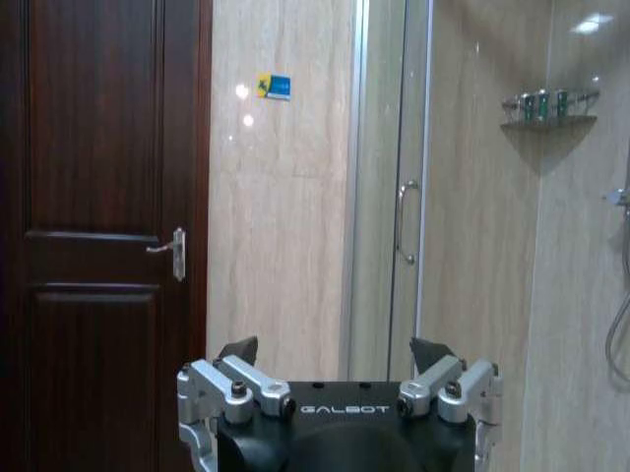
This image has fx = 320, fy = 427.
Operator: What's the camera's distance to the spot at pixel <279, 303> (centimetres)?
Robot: approximately 122.6 cm
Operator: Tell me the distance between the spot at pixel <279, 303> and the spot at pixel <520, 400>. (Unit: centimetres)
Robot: approximately 117.5 cm
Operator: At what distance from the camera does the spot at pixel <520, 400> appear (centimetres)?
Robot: approximately 146.3 cm
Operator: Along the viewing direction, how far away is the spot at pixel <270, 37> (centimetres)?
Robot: approximately 119.2 cm
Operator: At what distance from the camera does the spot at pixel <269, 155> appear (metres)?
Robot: approximately 1.203 m
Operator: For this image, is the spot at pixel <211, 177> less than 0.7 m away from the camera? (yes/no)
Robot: no
